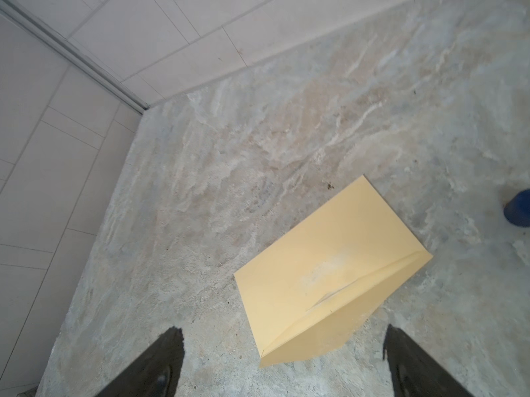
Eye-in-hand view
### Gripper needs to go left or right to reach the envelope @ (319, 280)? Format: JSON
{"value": "right"}

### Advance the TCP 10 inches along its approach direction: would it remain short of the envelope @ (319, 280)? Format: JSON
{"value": false}

